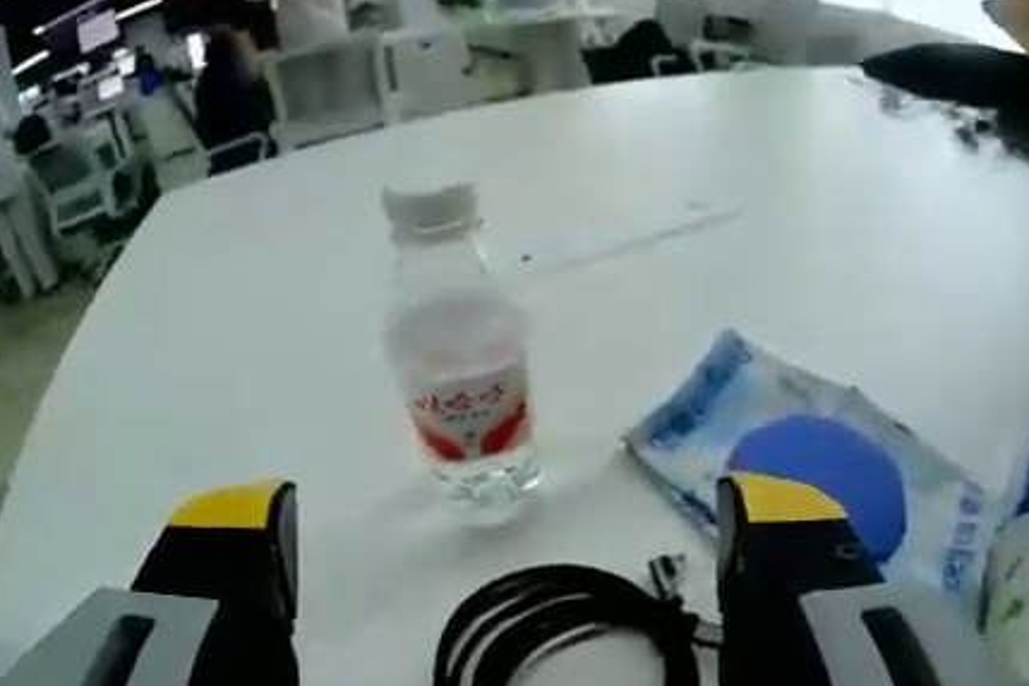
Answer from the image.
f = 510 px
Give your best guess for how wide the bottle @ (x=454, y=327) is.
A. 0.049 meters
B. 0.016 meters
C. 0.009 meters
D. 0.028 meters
A. 0.049 meters
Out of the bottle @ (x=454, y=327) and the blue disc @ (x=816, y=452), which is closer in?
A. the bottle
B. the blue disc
A. the bottle
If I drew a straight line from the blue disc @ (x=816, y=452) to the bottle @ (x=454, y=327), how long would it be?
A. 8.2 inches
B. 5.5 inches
A. 8.2 inches
